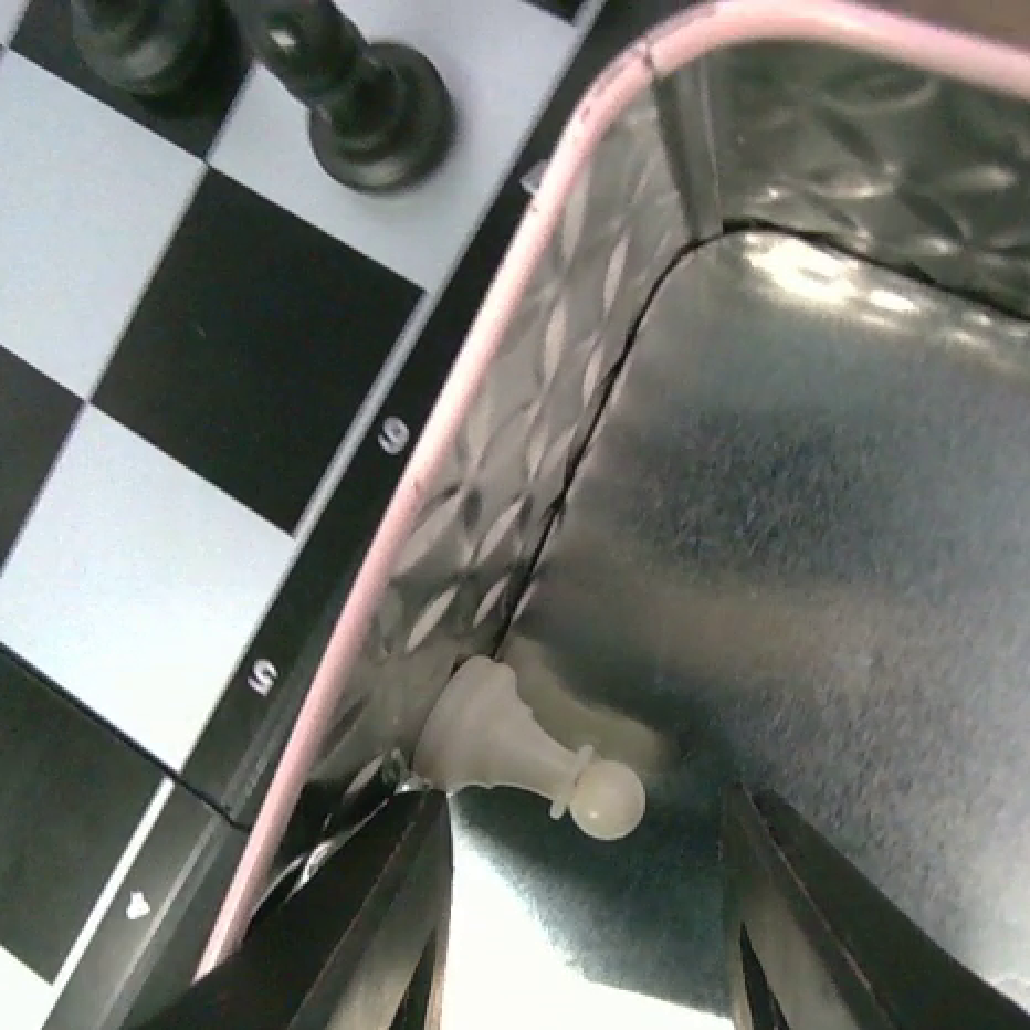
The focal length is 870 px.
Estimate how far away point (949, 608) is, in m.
0.096
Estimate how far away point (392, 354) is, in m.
0.095
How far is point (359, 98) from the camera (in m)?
0.083
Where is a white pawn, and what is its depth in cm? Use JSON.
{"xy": [482, 739], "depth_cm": 10.3}
